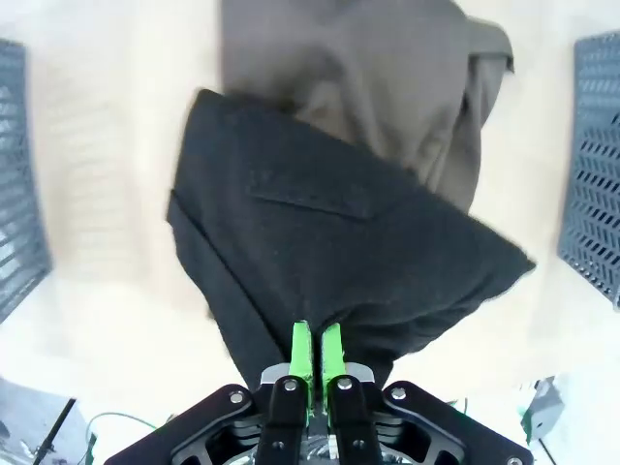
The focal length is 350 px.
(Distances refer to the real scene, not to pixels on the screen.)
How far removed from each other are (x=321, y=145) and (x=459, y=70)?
0.414 feet

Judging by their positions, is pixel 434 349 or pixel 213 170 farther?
pixel 434 349

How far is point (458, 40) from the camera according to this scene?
212mm

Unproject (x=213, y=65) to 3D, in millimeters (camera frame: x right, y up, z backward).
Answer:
(-86, 153, -283)

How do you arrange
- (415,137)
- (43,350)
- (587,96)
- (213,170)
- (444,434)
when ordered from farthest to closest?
(43,350), (587,96), (415,137), (213,170), (444,434)

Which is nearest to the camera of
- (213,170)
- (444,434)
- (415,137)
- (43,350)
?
(444,434)

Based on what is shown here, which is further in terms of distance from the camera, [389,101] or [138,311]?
[138,311]

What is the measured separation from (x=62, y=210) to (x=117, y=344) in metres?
0.181

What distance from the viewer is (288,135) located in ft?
0.667

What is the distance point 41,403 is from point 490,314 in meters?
2.347

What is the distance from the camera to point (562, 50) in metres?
0.282

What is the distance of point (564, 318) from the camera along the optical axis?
0.412 m

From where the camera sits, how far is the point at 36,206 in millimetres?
308

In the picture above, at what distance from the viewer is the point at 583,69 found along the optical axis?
27.4cm

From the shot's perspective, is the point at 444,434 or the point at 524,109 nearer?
the point at 444,434

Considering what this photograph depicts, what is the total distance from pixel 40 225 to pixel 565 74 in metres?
0.625

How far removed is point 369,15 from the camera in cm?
20.8

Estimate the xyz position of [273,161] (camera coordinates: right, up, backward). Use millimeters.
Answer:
(-20, 42, -197)

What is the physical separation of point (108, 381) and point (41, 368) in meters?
0.134

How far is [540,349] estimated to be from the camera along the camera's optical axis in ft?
1.407

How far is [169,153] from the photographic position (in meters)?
0.309

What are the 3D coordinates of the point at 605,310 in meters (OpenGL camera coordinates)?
(0.492, -0.125, -0.419)

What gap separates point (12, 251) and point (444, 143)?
1.369 ft
